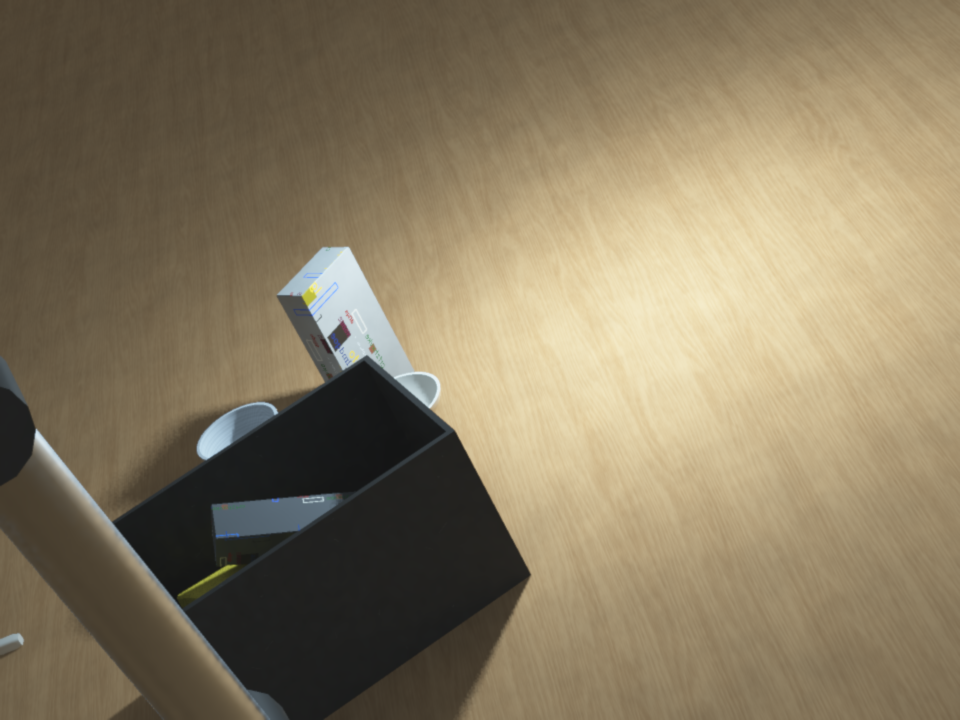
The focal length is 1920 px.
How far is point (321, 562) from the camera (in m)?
1.613
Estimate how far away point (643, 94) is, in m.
2.410
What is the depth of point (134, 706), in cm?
179.6
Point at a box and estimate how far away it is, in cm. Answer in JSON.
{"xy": [340, 316], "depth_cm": 199.7}
